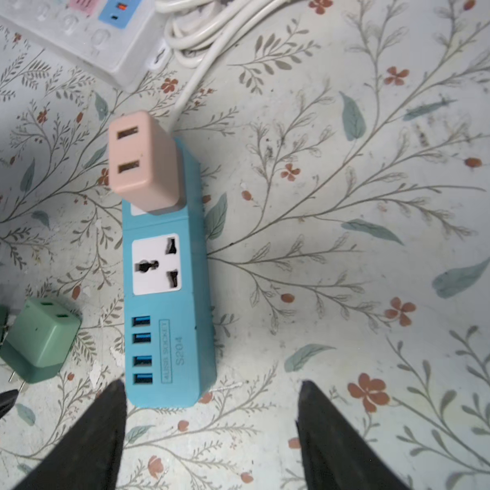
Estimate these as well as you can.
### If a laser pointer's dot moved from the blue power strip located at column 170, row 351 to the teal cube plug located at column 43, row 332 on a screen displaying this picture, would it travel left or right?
left

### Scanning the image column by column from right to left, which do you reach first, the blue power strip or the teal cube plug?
the blue power strip

